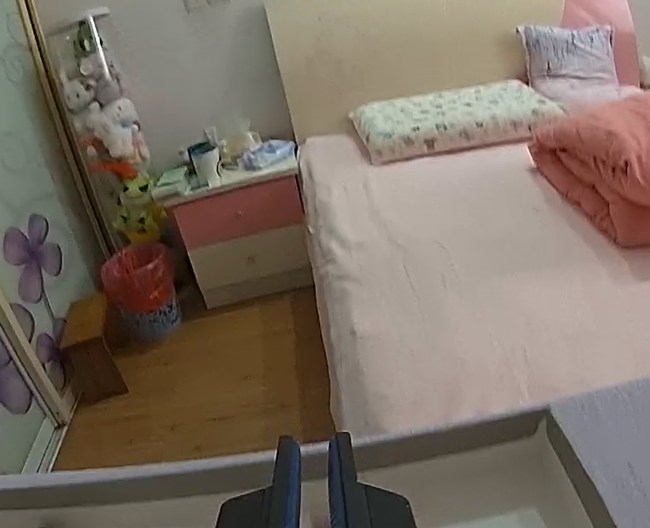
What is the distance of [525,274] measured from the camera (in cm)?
93.0

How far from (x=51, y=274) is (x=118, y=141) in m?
0.536

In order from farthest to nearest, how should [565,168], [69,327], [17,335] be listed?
[69,327], [17,335], [565,168]

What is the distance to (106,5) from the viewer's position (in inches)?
69.31

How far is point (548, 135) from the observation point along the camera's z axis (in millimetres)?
1238

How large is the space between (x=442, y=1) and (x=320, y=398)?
149.9 cm

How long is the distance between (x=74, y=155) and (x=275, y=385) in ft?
4.197

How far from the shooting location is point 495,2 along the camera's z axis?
70.73 inches

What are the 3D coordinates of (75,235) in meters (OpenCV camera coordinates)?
(-0.962, -0.126, 1.883)

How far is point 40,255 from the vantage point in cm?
159.1

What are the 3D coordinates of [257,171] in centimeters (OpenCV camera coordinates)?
(-23.0, -31.7, 177.9)

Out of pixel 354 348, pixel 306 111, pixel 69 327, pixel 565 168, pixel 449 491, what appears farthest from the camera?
pixel 306 111

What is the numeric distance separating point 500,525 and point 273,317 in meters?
1.632

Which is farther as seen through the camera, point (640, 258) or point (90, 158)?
point (90, 158)

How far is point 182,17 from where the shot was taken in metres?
1.819

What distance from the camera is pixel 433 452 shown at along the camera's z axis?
20.9 centimetres

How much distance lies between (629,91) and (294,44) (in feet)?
4.217

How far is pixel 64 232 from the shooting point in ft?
5.867

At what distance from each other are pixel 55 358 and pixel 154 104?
104.5 cm

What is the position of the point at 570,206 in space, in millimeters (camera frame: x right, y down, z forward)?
(575, -145, 1143)

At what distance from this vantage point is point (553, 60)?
5.799 ft

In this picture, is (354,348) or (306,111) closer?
(354,348)
